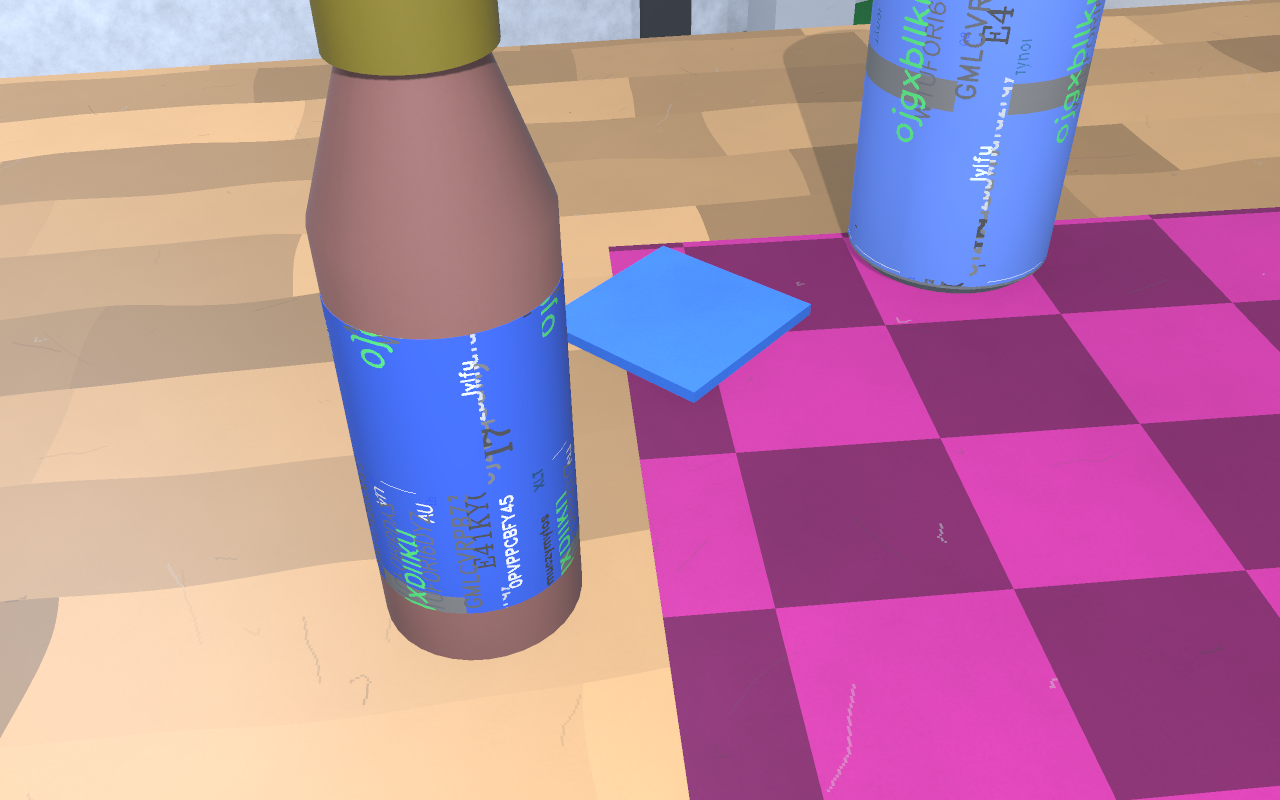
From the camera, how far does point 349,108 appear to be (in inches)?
7.29

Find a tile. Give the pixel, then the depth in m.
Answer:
(680, 321), 0.349 m

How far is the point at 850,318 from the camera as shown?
356 millimetres

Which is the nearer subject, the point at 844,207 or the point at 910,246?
the point at 910,246

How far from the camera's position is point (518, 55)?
1.784 feet

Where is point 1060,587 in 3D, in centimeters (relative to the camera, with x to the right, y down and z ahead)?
(9.7, 4.3, 26.4)

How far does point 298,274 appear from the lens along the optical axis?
0.383 metres

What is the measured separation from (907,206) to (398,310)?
20.5 centimetres

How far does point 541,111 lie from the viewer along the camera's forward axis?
0.490 m

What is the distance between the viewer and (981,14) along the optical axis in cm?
31.0

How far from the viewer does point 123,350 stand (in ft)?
1.142

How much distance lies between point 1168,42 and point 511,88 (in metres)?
0.314

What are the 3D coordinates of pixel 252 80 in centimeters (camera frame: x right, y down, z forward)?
(-17.8, -14.7, 52.3)

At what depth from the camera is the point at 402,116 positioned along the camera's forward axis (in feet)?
0.599

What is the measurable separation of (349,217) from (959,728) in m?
0.156

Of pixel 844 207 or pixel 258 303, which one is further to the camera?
pixel 844 207

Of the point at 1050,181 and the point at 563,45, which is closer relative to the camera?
the point at 1050,181

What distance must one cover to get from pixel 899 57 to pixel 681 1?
2.026 meters
